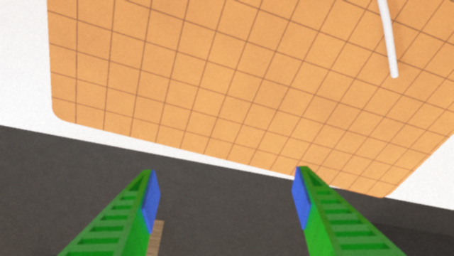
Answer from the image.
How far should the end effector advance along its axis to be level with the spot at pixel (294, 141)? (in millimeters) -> 97
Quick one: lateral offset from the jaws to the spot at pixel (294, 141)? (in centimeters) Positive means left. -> -6.4
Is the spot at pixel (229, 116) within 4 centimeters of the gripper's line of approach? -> yes
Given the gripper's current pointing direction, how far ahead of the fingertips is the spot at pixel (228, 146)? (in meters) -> 0.098
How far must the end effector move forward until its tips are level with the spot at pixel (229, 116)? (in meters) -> 0.098
